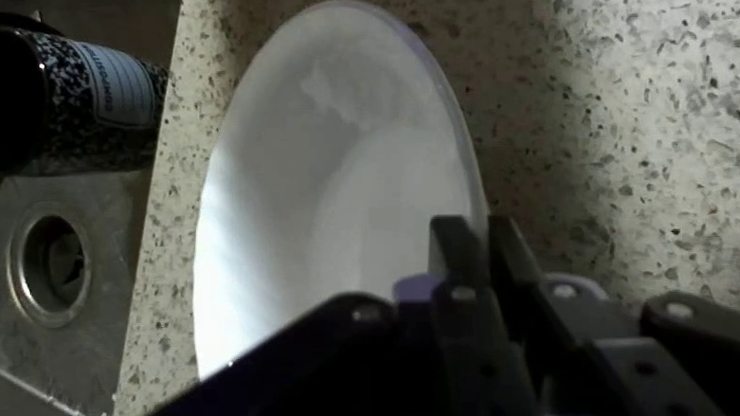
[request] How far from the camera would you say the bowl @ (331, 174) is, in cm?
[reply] 24.0 cm.
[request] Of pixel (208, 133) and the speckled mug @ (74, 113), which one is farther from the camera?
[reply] The speckled mug @ (74, 113).
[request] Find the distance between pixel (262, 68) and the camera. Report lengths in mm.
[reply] 237 mm.
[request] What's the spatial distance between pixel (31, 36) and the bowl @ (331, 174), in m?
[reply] 0.242 m.
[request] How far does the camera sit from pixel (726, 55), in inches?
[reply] 8.9 in.
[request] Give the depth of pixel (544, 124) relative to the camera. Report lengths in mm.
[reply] 252 mm.
